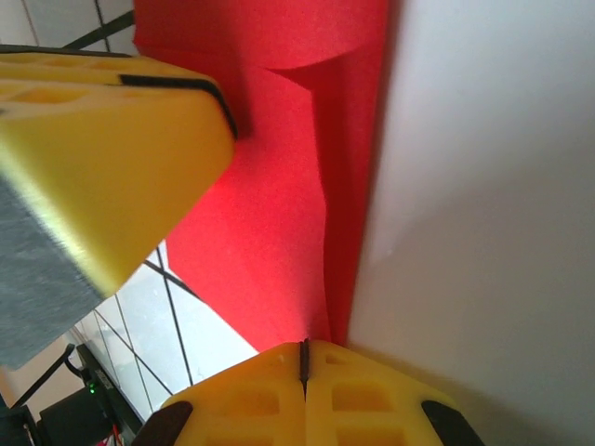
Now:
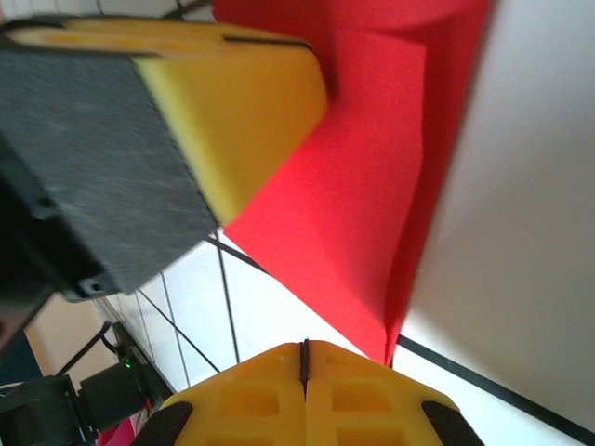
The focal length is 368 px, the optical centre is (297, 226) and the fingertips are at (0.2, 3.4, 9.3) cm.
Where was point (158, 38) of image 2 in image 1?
[38, 82]
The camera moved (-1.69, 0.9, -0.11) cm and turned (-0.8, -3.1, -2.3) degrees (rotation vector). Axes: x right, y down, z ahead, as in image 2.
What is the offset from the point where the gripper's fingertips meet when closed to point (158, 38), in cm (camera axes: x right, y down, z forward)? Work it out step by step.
Same point in image 1: (38, 82)
Lens distortion: small
Corrected for the turn = (38, 82) rotated by (0.8, 3.1, 2.3) degrees = (71, 72)
Parallax in x = 71 - 158 = -87 px
Pixels from centre = 71 - 297 = -226 px
Depth = (focal length * move right - pixels from centre * move ahead) / parallax = (368 * (-1.69) - (-226) * (-0.11)) / (-87) = (-621.92 - 24.86) / (-87) = -646.78 / (-87) = 7.4 cm
Right of the camera = (x - centre x) * depth / focal length = (158 - 297) * 7.4 / 368 = -2.8 cm
Down from the camera = (y - centre y) * depth / focal length = (38 - 226) * 7.4 / 368 = -3.8 cm
Offset = (right, down, depth) - fingertips = (-2.8, -3.8, 7.4) - (0.2, 3.4, 9.3) = (-3.0, -7.2, -1.9) cm
Would the fingertips close on that exact spot? no
